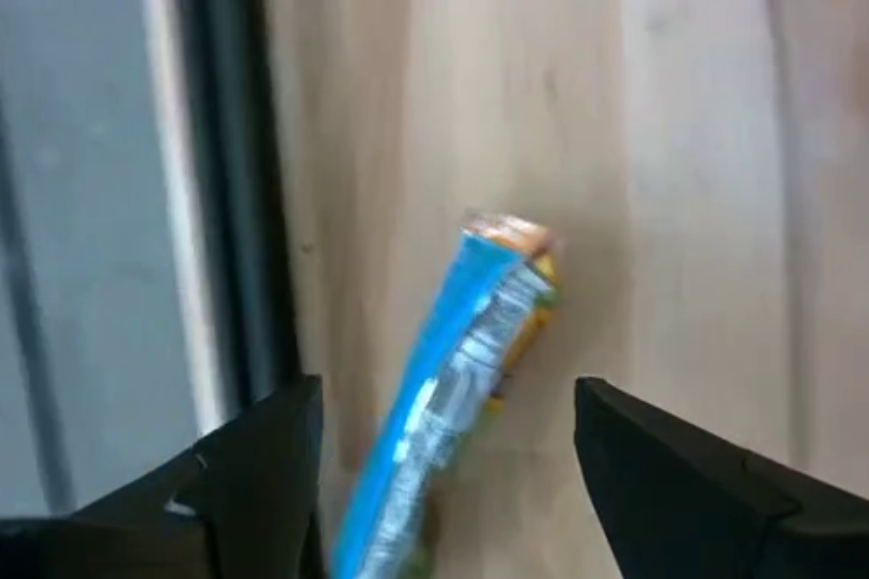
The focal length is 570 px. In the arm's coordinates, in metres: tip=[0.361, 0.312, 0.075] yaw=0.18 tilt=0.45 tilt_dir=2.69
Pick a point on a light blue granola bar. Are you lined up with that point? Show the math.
Light blue granola bar: pixel (454, 375)
Going straight down, the gripper lands at: (485, 369)
Gap right in the image ≈ -0.008 m
Gap up in the image ≈ -0.003 m
Image right, in the arm's axes = (cos(yaw), sin(yaw)) = (cos(0.18), sin(0.18)) = (0.984, 0.179)
Image up, in the arm's axes = (-sin(yaw), cos(yaw)) = (-0.179, 0.984)
Move = gap right * image right + gap up * image up = -0.008 * (0.984, 0.179) + (-0.003) * (-0.179, 0.984) = (-0.007, -0.004) m
Target = tip + move = (0.361, 0.312) + (-0.007, -0.004) = (0.354, 0.308) m
Distance to move = sqrt((-0.007)^2 + (-0.004)^2) = 0.008 m
Lined up (within 0.02 m)? 0.008 < 0.02, so yes
